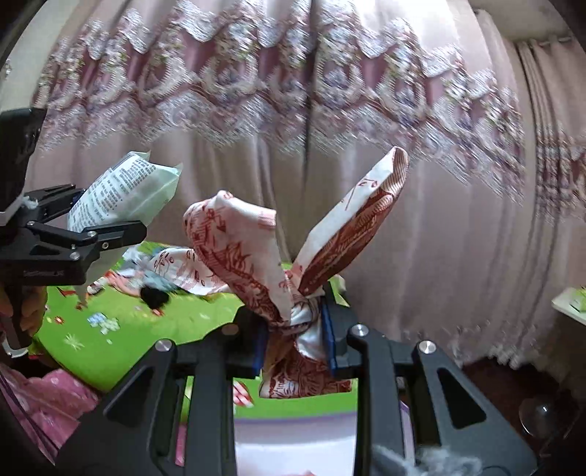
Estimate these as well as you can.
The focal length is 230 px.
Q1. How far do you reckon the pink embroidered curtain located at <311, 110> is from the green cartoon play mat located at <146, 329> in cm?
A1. About 76.6 centimetres.

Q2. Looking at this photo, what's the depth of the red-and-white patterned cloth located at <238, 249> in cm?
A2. About 7.5 centimetres.

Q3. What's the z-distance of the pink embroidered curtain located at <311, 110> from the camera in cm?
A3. About 64.7 centimetres.

